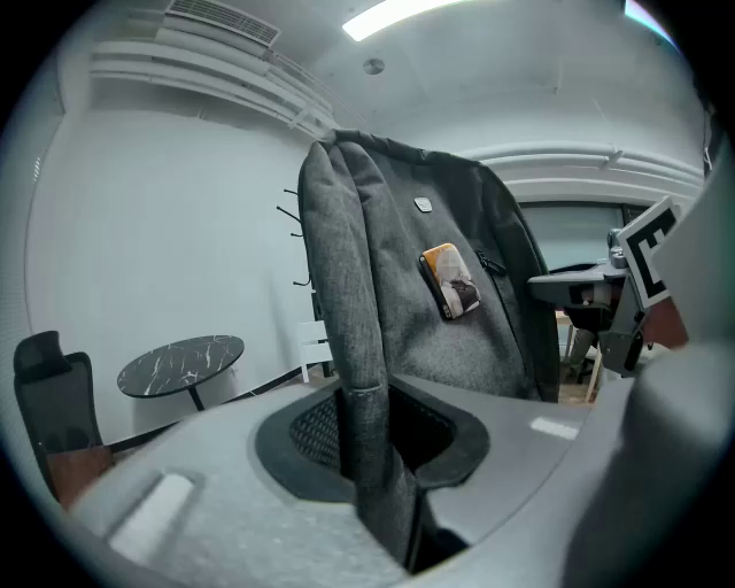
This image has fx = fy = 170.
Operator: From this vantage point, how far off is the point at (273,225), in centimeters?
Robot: The depth is 155.7 cm.
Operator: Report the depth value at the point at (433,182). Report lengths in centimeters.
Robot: The camera is 20.4 cm from the point at (433,182).
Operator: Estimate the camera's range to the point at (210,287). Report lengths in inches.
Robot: 43.6 in from the camera.
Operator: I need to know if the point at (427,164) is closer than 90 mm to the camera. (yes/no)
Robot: No
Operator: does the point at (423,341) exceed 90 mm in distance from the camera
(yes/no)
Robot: Yes
